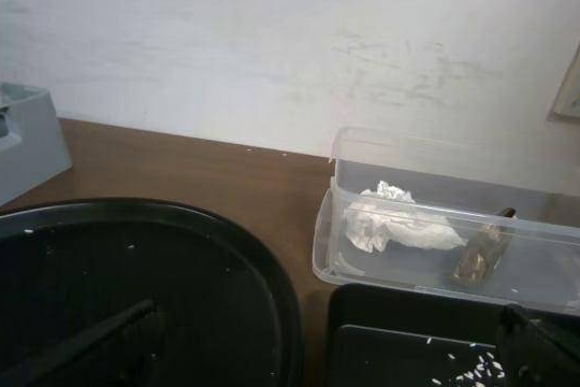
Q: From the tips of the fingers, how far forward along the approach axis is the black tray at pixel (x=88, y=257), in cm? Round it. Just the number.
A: 21
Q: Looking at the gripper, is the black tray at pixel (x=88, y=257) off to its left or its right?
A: left
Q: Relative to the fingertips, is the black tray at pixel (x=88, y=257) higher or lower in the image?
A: higher
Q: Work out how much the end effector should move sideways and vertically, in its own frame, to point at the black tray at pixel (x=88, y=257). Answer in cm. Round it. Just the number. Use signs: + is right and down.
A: -23, 13
